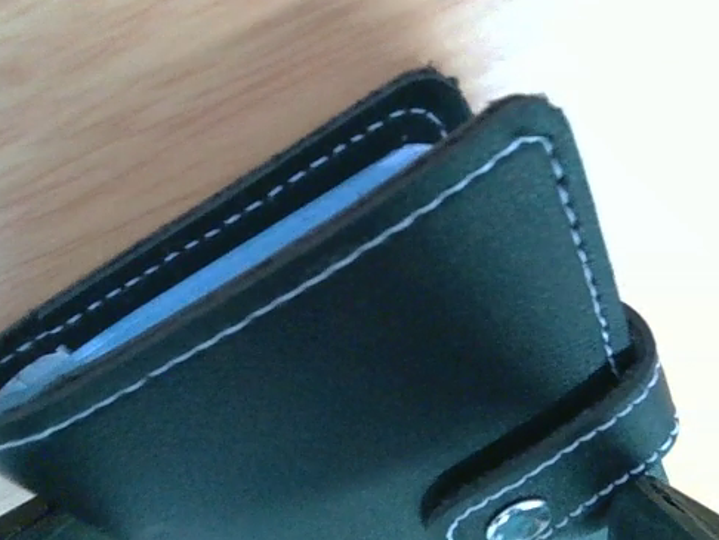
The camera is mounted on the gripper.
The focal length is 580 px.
What's the length of the vector from the point at (277, 395) to the point at (574, 478), in cm? Just the number.

4.4

Report the depth value at the point at (277, 395). (in cm) Just the number.

6.0

In this picture, how far from the camera is the point at (379, 147), in cm? Just the number.

6.3

Can you tell how far the point at (561, 447) is from the camera, in cm? Just the number.

7.2

Checking: how far is the point at (561, 447) from the point at (39, 376), in cm? Just the number.

6.3

Camera-to-point at (39, 376) range, in cm? Just the number.

6.5

depth of the point at (574, 478)
(in cm) Just the number.

7.6

Guess how far the point at (0, 166) is from the lens. (in cm) Just the number.

6.3

